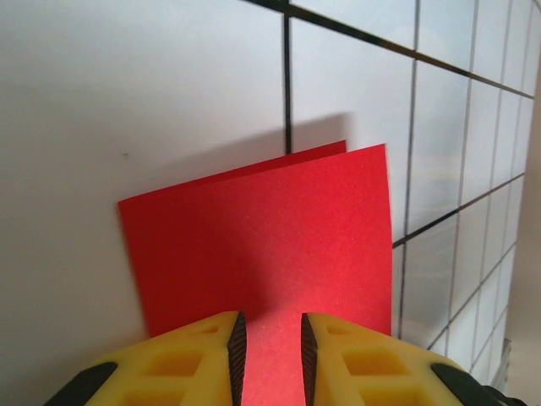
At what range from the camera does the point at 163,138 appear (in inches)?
3.19

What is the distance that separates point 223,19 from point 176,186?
46 mm

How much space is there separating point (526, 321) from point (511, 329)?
2.6 centimetres

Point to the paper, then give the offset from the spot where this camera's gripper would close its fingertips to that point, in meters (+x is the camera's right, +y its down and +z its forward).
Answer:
(270, 244), offset (-0.001, -0.022, 0.008)

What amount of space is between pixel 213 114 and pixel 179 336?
0.185ft

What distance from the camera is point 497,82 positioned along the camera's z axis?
0.299 metres

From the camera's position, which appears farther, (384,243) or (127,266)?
(384,243)

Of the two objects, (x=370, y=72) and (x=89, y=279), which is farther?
(x=370, y=72)

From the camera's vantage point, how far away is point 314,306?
12.0 cm

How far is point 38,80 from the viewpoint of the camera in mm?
62

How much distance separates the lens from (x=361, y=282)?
13.8 cm

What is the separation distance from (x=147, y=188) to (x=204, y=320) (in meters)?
0.035

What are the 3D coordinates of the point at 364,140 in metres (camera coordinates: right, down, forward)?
(0.042, -0.028, 0.147)

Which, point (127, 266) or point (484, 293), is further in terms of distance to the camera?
point (484, 293)

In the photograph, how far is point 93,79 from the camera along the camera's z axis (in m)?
0.068

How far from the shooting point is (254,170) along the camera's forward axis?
9.9 centimetres

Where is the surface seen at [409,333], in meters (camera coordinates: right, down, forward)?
(0.092, 0.084, 0.218)

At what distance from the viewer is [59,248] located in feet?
0.223
